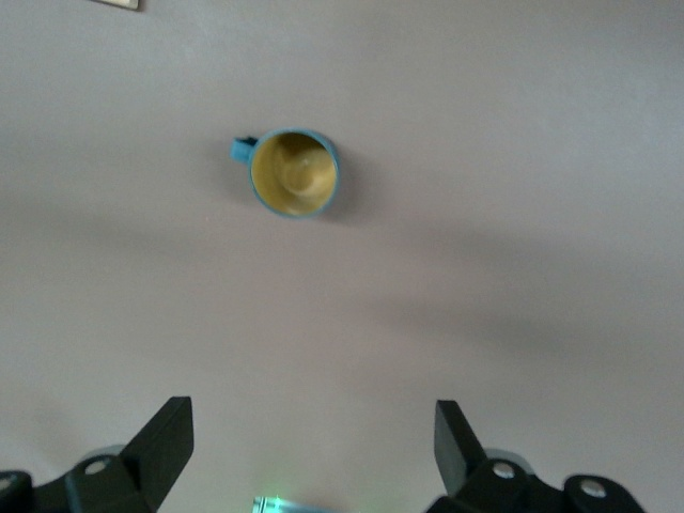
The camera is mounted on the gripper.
The end effector reaches the cup located at x=293, y=162 with its fingertips after moving 4.4 centimeters left, 13.1 centimeters up and 32.0 centimeters forward.
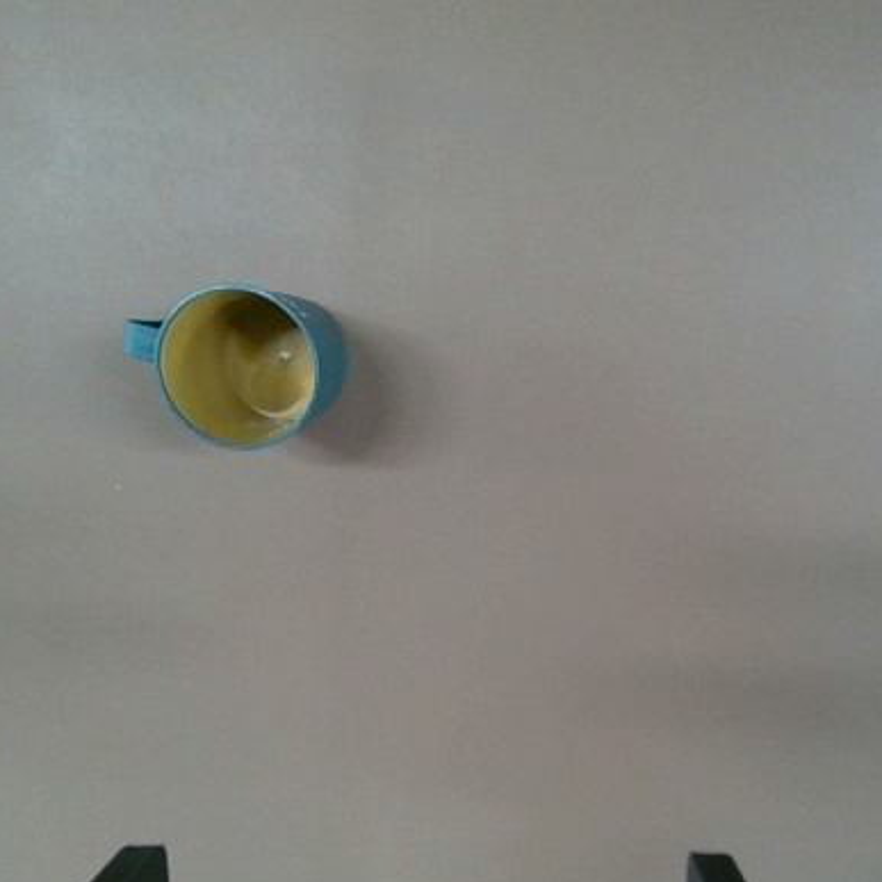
The end effector reaches the cup located at x=247, y=358 with its fingertips after moving 13.3 centimeters left, 13.1 centimeters up and 38.4 centimeters forward.
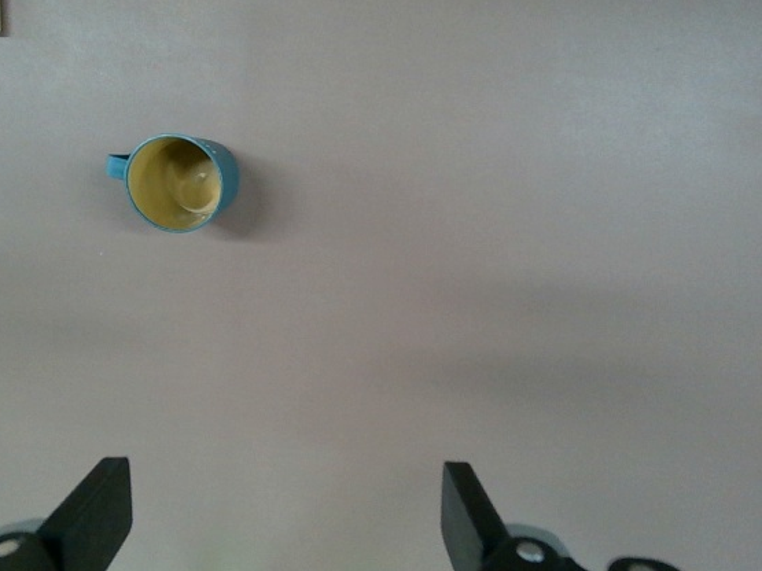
The end effector reaches the cup located at x=180, y=177 with its fingertips after moving 13.1 centimeters left, 11.8 centimeters up and 38.5 centimeters forward.
